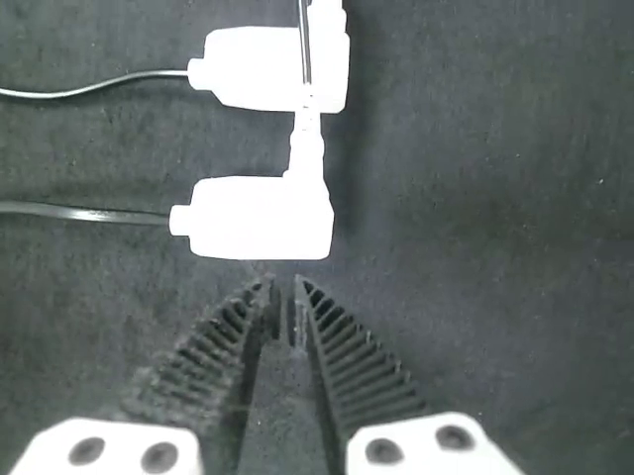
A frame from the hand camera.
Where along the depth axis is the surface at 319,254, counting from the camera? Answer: Roughly 157 mm
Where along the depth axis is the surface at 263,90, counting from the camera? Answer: Roughly 155 mm
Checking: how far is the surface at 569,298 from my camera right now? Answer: Roughly 183 mm
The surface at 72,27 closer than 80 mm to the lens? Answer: Nope
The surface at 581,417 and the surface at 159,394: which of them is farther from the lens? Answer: The surface at 581,417
